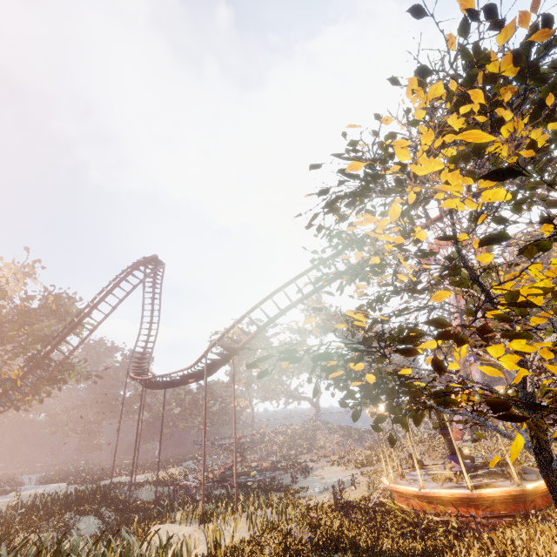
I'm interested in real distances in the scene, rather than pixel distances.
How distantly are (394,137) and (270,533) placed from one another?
1417cm

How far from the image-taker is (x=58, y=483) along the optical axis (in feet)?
122

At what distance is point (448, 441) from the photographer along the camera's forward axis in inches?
603

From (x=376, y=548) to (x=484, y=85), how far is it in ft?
39.9

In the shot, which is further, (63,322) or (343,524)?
(63,322)

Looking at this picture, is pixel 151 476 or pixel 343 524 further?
pixel 151 476

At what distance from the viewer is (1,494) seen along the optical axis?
3105 cm

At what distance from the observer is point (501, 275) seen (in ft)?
106

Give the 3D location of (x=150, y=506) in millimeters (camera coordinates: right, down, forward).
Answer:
(-9925, 17662, 21531)

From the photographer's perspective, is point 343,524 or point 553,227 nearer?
point 553,227

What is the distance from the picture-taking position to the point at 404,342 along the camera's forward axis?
2.46m

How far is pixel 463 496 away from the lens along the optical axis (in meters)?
11.5

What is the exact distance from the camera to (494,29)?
2.73 metres

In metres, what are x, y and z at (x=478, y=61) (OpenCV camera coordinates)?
(2.25, -2.44, 3.13)

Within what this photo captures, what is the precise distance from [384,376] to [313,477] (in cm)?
2979

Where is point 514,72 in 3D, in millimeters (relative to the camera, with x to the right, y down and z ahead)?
(2567, -2236, 3025)

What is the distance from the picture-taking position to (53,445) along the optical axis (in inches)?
3091

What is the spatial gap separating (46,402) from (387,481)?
10058 centimetres

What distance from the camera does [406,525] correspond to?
12.5 metres

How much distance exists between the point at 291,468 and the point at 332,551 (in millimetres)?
24270

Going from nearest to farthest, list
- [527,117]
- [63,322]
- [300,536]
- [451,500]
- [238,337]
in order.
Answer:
[527,117] → [300,536] → [451,500] → [63,322] → [238,337]

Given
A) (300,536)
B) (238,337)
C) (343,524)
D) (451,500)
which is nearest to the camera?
(300,536)

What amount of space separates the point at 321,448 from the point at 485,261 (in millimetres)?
58375
